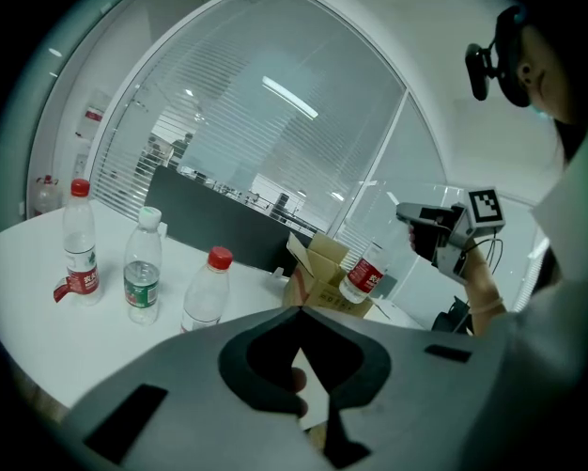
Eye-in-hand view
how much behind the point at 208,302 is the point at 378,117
19 inches
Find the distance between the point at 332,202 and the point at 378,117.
25 inches
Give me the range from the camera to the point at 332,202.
29 inches
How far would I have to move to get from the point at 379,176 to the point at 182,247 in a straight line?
43 inches
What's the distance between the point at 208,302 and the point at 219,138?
24 inches
